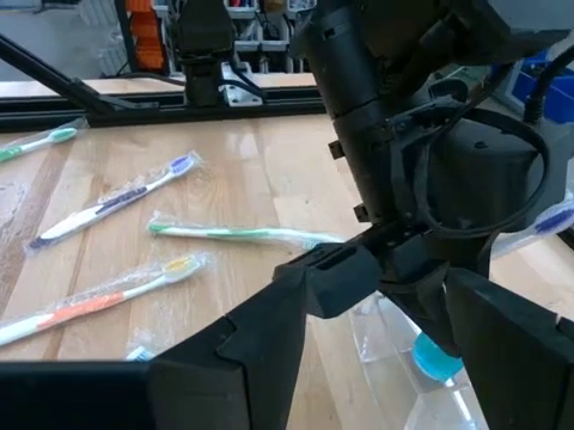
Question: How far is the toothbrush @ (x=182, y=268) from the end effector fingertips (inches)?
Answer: 10.7 in.

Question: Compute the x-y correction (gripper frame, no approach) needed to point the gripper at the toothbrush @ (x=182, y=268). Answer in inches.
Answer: Left: 5.8 in / down: 4.1 in.

